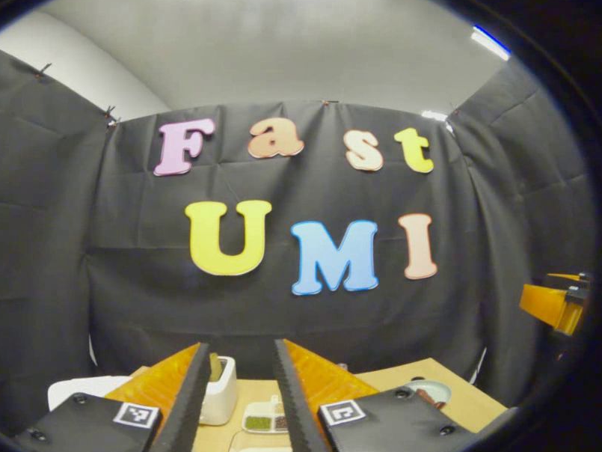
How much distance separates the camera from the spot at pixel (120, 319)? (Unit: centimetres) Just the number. 75.6
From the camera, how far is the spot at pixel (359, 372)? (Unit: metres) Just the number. 0.866
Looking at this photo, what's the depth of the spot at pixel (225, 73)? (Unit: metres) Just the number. 2.054
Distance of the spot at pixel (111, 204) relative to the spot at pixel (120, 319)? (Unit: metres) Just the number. 0.620
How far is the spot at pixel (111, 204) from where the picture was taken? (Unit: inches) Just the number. 33.1
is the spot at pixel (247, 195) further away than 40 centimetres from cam Yes
